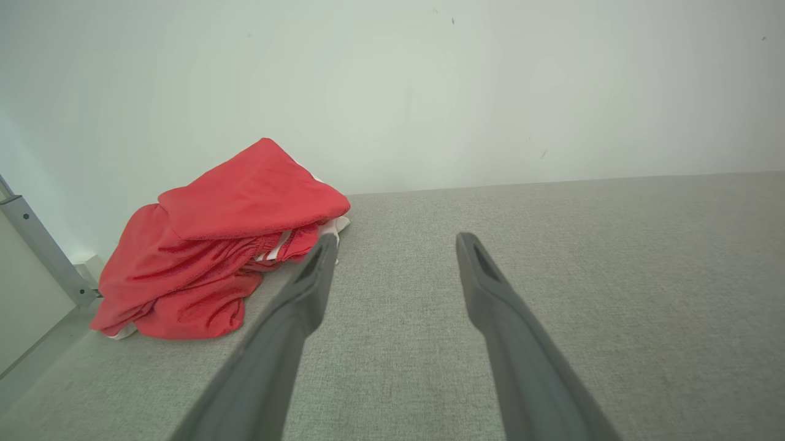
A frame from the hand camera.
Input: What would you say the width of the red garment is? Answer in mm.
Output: My estimate is 124 mm.
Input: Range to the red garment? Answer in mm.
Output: That's 239 mm.
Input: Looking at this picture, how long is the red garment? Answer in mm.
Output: My estimate is 223 mm.
